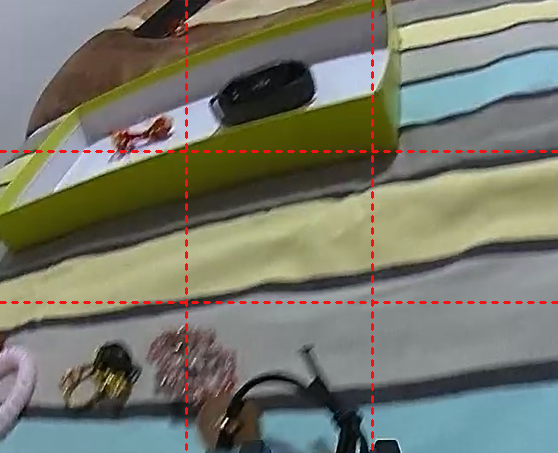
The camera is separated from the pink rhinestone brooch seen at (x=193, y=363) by 19 cm.
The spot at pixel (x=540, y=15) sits 31 cm from the camera.
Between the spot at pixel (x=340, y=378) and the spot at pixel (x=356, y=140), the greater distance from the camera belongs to the spot at pixel (x=356, y=140).
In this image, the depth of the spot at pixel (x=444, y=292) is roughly 17 cm.
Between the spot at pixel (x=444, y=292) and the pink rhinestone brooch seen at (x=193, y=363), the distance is 9 cm.
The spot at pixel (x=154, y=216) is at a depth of 29 cm.
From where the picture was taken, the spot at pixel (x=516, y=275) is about 17 cm away.
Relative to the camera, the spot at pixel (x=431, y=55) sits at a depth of 32 cm.
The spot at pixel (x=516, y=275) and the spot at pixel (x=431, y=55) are 20 cm apart.
